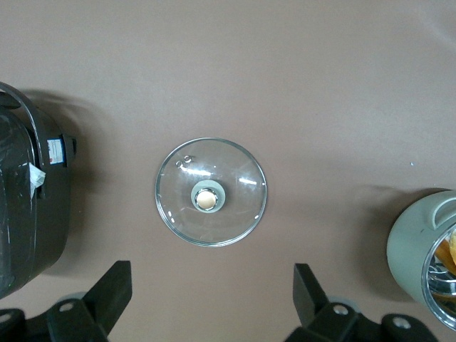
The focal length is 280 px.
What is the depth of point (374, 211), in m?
0.591
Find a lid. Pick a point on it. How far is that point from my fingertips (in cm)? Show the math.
Where the fingertips would meet: pixel (212, 278), depth: about 16.4 cm
Lid: pixel (211, 183), depth: about 56.3 cm
Ahead = object depth - fingertip depth = 56.3 - 16.4 = 39.9 cm
Right of the fingertips: about -2.8 cm
Down from the fingertips: about -4.3 cm
Distance = sqrt(ahead^2 + right^2 + down^2) = sqrt(39.9^2 + (-2.8)^2 + (-4.3)^2) = 40.2 cm
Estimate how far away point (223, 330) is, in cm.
64.8
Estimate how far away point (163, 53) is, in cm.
55.8
